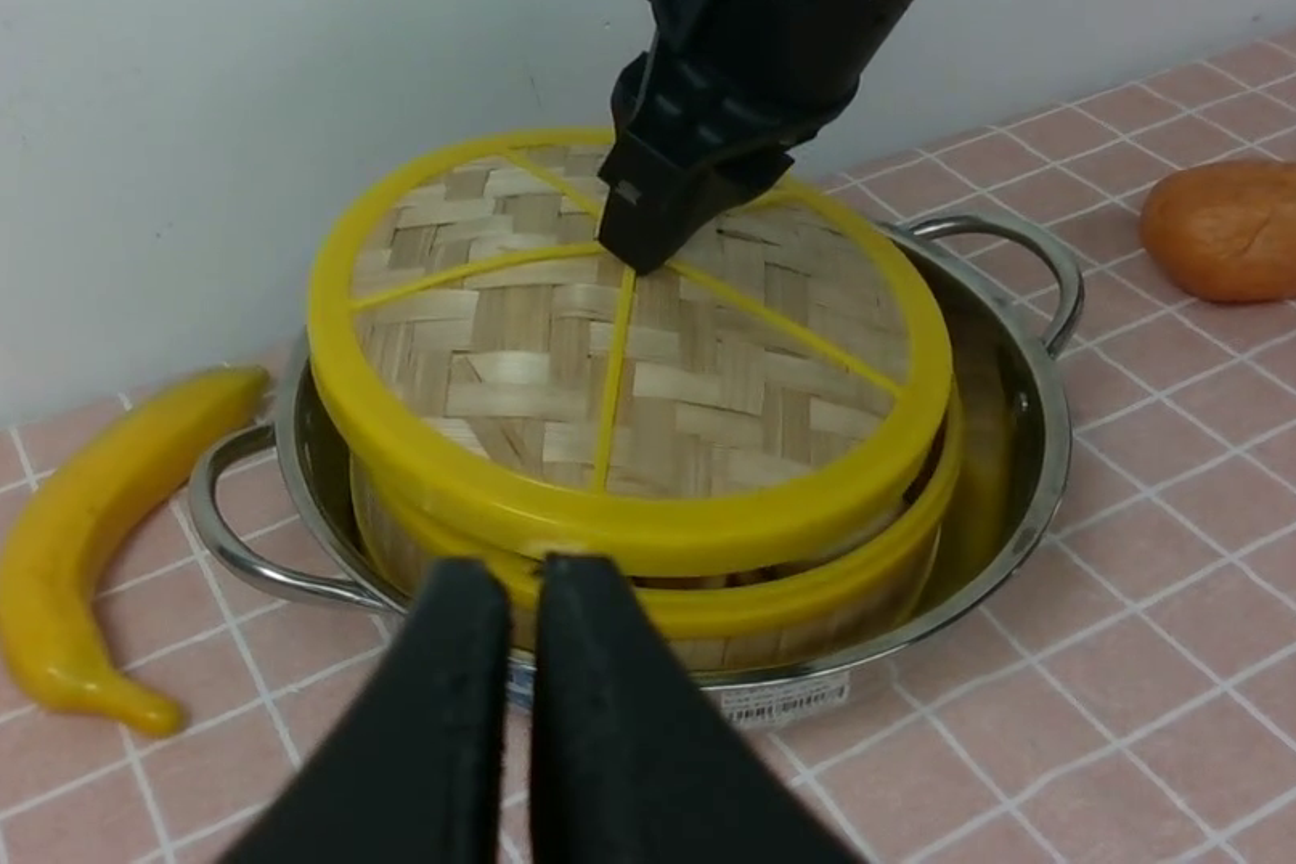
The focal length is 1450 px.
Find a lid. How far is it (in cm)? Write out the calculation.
Location: (707, 444)
Opposite edges: (312, 276), (932, 440)
Apparent size = √((932 − 312)² + (440 − 276)²) = 641 px
Actual size ≈ 20.8 cm
Distance = focal length × actual size ÷ apparent size = 1450 × 20.8 ÷ 641 = 47.1 cm
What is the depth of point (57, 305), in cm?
61.1
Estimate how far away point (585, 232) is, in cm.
51.2
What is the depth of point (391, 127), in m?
0.63
